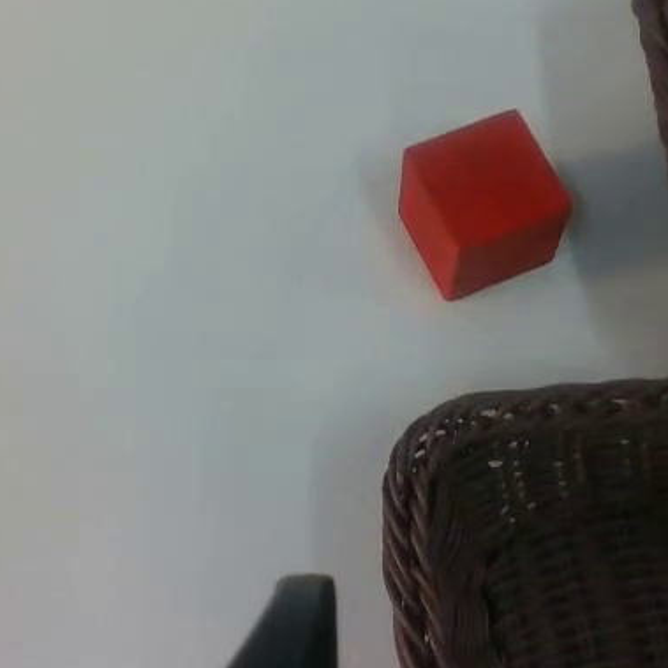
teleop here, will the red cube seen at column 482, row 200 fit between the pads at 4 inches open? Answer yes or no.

yes

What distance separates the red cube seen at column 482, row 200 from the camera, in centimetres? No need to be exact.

41

